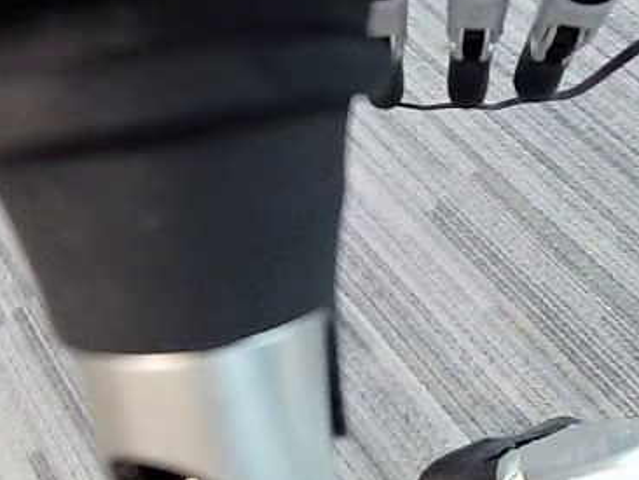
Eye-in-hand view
### Give me the depth of the spot at <252, 27>.
Around 91 mm

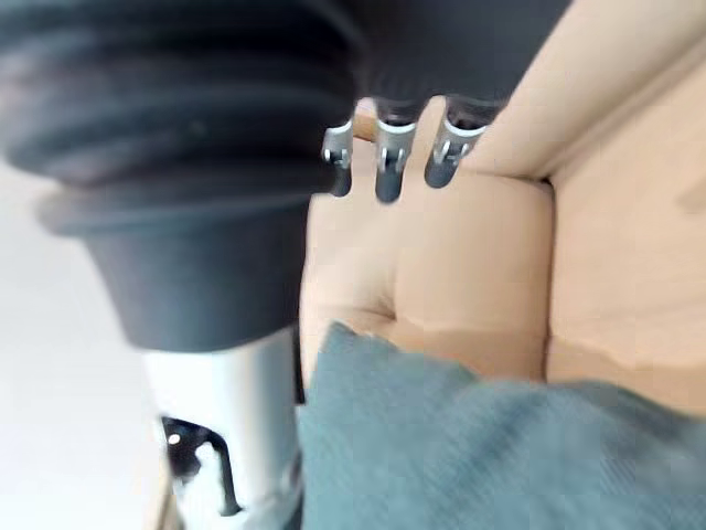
### Give me the depth of the spot at <376, 54>.
Around 64 mm

